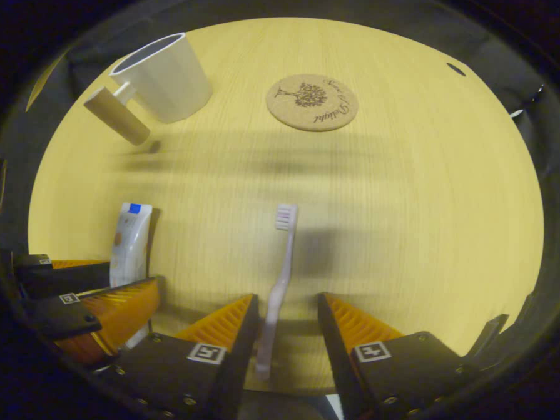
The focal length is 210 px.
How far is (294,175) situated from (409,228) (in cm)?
10.5

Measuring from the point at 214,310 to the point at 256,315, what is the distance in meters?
0.039

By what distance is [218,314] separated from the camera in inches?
4.02

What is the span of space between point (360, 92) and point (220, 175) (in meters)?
0.171

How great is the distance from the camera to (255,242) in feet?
0.465

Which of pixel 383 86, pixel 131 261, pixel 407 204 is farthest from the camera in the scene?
pixel 383 86

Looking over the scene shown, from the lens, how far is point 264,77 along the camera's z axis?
6.77 inches

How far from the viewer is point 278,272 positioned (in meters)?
0.137

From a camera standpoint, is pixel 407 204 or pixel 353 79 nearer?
pixel 407 204

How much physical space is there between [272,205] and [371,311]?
123 millimetres

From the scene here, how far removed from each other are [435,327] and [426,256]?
9.2 centimetres

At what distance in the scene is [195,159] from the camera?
6.15 inches

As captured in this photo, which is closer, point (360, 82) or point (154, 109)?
point (154, 109)

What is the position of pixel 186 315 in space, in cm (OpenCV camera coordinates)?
(-8.0, 9.9, 13.3)

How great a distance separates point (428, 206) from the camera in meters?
0.139

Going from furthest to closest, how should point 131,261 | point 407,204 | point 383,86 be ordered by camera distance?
1. point 383,86
2. point 407,204
3. point 131,261

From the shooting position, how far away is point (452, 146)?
0.148 metres

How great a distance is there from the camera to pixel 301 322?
0.422ft

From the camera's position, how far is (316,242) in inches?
5.49

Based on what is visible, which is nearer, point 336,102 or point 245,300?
point 245,300

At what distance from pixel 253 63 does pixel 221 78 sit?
0.150ft

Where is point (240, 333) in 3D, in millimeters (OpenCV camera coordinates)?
(-22, 73, 85)

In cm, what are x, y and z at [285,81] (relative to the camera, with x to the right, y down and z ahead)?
(0.4, -15.0, 16.6)
